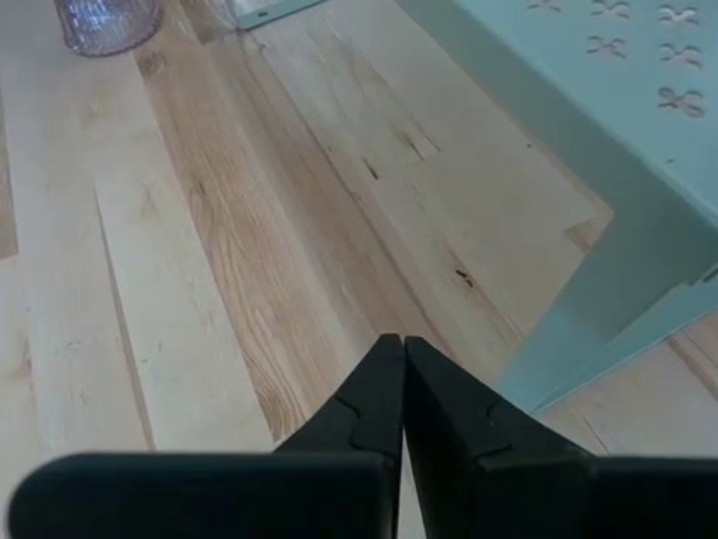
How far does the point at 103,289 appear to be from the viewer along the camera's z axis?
0.229 m

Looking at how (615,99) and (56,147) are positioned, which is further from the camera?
(56,147)

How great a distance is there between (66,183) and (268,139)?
114mm

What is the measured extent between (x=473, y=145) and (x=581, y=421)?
14.5 centimetres

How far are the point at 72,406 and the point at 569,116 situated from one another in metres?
0.211

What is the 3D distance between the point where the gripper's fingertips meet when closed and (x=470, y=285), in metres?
0.113

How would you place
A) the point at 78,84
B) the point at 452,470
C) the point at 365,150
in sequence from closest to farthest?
the point at 452,470, the point at 365,150, the point at 78,84

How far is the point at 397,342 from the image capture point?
102 mm

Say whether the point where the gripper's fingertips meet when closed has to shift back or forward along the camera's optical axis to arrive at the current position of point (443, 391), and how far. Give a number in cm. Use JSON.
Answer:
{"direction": "back", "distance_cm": 3.2}

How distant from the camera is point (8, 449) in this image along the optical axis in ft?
0.634

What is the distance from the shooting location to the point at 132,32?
34.1 cm

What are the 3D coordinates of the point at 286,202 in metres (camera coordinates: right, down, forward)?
(-0.036, -0.034, 0.248)

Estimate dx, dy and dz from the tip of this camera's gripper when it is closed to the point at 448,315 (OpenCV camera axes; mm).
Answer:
(27, 0, 99)

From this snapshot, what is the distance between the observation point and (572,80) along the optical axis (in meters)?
0.081

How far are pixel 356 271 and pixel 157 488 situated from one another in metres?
0.188

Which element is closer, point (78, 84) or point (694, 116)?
point (694, 116)

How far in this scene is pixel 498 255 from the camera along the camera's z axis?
22.1 centimetres

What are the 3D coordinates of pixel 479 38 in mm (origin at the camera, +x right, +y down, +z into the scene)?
(23, -44, 93)

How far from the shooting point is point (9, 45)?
347 millimetres

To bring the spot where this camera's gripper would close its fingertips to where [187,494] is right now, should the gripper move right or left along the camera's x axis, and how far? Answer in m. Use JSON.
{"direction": "left", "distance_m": 0.023}

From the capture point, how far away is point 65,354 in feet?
0.700

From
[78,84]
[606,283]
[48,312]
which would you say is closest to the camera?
[606,283]

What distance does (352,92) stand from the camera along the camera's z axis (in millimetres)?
287

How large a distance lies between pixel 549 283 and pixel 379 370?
0.488ft

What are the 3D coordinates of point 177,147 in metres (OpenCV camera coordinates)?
(-0.102, -0.069, 0.276)

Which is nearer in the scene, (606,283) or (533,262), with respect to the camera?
(606,283)

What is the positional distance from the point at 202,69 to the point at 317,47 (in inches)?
2.94
